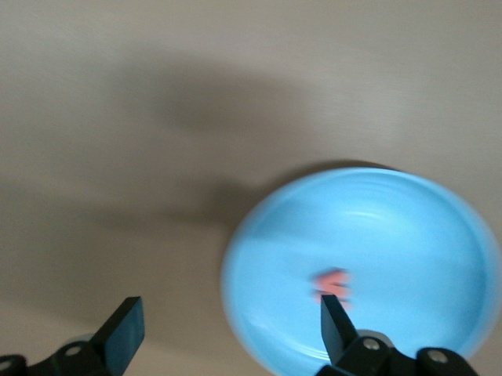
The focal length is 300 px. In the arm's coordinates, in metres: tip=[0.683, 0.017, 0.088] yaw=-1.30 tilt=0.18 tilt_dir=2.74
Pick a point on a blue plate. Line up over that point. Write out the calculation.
Blue plate: pixel (419, 254)
Where the gripper would land: (248, 244)
Gap right in the picture ≈ 0.132 m
Gap up in the picture ≈ -0.011 m
Picture right, in the arm's axes = (cos(yaw), sin(yaw)) = (cos(-1.30), sin(-1.30)) = (0.267, -0.964)
Picture up, in the arm's axes = (-sin(yaw), cos(yaw)) = (0.964, 0.267)
Move = gap right × picture right + gap up × picture up = 0.132 × (0.267, -0.964) + (-0.011) × (0.964, 0.267) = (0.025, -0.130) m
Goal = tip + move = (0.683, 0.017) + (0.025, -0.130) = (0.708, -0.113) m
Distance to move = √(0.025² + (-0.130)²) = 0.132 m
Lined up to begin with (within 0.02 m)? 0.132 ≥ 0.02, so no
